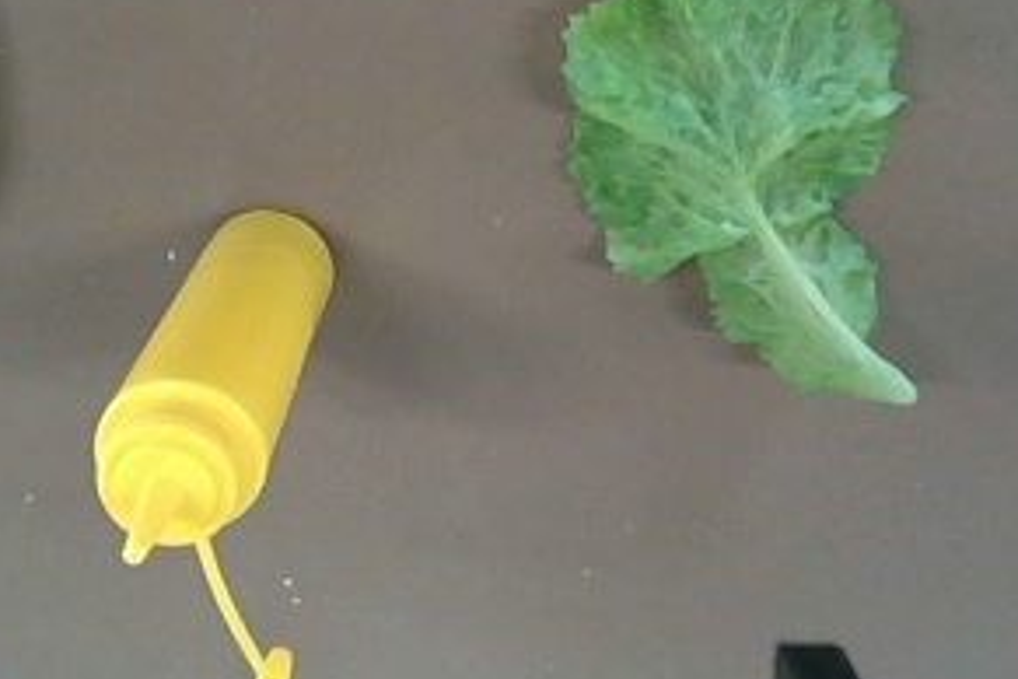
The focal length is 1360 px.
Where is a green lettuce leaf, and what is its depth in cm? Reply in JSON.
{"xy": [743, 148], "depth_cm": 45.0}
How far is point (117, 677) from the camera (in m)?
0.57
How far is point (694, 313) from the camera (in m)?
0.50
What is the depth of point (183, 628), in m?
0.56
